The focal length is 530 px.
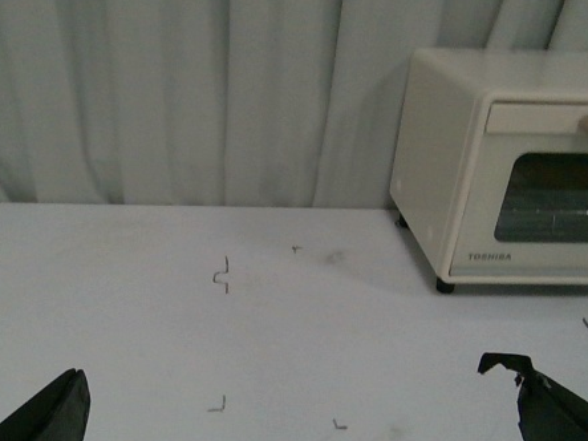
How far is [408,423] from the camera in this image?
41.0cm

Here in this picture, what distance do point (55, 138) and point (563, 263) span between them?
565mm

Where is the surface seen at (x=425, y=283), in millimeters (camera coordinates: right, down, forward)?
(139, 68, 578)

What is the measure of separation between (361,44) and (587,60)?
0.743 feet

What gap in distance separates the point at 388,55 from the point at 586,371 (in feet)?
1.21

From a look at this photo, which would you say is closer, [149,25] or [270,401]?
[270,401]

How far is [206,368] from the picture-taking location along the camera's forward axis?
0.45m

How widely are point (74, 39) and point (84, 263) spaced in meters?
0.24

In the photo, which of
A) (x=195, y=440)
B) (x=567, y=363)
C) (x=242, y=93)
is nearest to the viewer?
(x=195, y=440)

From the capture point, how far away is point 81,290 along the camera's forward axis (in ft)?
1.72

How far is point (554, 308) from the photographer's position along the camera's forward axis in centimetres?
55.1

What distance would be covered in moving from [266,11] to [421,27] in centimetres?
16.6

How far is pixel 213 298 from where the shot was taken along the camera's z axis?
0.53m

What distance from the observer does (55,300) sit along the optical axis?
1.664ft

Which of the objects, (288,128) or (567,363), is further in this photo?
(288,128)

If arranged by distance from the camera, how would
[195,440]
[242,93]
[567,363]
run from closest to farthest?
[195,440]
[567,363]
[242,93]

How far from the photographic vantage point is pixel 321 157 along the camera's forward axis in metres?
0.65

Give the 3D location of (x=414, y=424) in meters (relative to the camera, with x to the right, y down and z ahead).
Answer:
(0.093, 0.158, 0.409)

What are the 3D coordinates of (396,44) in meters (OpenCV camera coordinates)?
(0.108, -0.188, 0.596)

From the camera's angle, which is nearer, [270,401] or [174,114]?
[270,401]

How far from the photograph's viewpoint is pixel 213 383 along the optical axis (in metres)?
0.43

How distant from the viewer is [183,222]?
653 mm

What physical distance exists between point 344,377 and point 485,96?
257 millimetres
